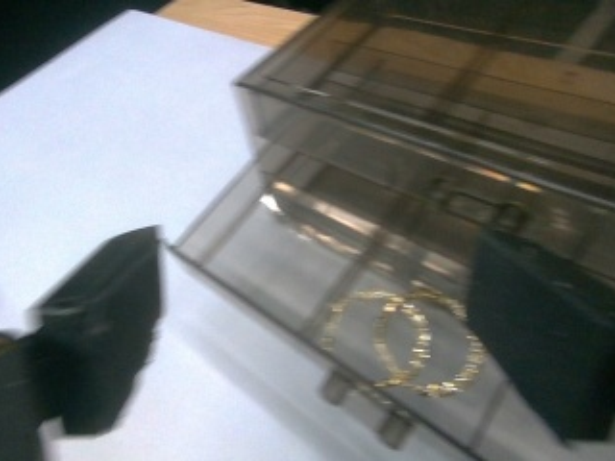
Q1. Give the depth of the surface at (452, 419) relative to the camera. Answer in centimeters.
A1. 19.5 centimeters

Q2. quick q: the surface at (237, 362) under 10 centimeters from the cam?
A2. no

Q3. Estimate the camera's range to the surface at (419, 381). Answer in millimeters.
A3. 206 millimeters

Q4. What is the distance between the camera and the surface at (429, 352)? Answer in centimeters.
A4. 21.4 centimeters

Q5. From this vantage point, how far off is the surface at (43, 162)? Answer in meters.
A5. 0.353 meters

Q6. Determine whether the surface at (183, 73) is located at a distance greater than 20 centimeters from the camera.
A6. yes

